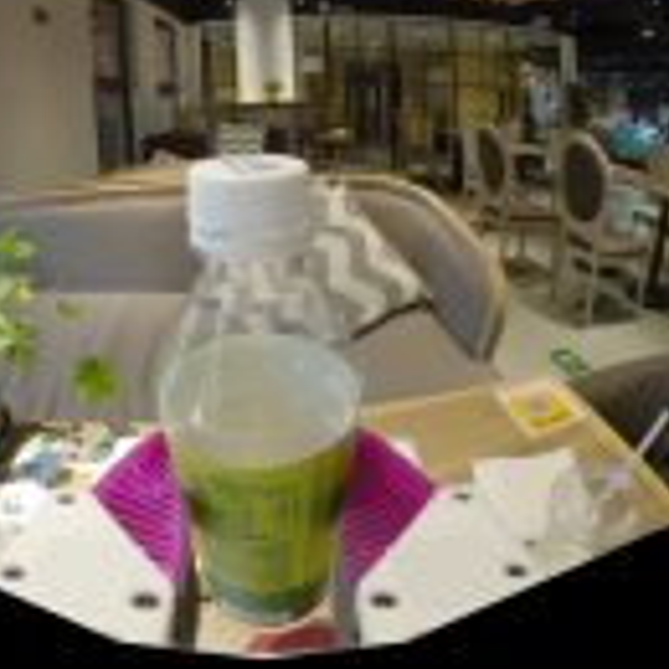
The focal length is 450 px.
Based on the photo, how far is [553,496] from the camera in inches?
11.97

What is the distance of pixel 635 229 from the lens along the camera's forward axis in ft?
10.47

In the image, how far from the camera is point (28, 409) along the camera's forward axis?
2.450 ft

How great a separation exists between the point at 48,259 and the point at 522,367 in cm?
196.2

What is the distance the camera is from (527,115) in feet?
18.37

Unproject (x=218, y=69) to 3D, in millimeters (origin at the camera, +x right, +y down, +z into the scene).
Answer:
(-1521, -3607, 5245)

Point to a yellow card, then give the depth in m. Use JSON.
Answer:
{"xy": [542, 409], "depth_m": 0.532}

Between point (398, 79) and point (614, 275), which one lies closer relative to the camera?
point (614, 275)

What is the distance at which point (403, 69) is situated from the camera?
5237 millimetres

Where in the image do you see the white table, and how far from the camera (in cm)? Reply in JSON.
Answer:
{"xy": [460, 434], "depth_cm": 50.2}

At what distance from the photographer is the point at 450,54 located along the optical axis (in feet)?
16.90

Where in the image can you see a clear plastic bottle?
[259, 424]

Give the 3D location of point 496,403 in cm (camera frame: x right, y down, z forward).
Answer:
(20.9, 9.5, 54.8)

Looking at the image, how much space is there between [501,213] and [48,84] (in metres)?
2.95

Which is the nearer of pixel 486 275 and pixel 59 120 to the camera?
pixel 486 275

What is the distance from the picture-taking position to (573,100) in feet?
16.00

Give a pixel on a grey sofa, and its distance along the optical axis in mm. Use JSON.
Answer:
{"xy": [100, 244], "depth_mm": 1236}

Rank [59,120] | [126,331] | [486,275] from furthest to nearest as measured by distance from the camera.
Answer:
1. [59,120]
2. [126,331]
3. [486,275]

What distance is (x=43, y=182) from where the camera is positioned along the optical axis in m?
2.10

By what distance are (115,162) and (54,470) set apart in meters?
4.05

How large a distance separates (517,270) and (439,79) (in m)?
3.78
